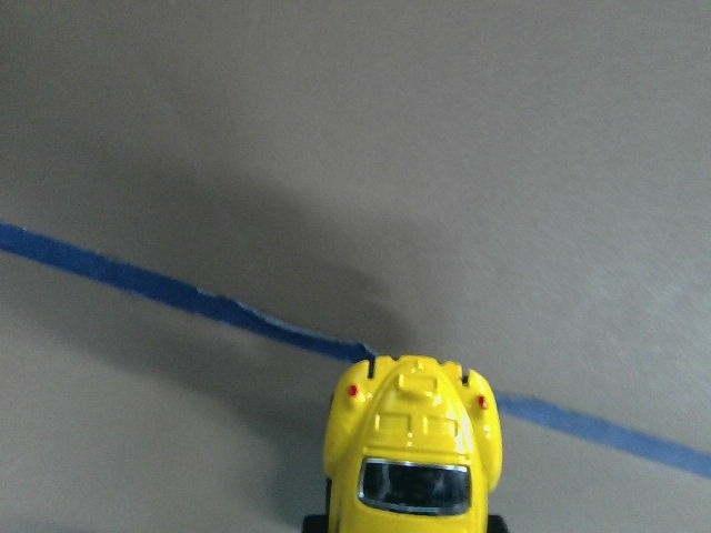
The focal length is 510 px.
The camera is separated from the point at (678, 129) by 15 cm.
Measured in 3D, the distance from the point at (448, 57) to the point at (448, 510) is 12 cm.
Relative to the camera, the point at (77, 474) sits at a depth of 20 cm.
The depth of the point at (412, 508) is 12 cm.
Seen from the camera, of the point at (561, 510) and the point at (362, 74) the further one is the point at (561, 510).
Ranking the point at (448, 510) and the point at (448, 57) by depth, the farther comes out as the point at (448, 57).
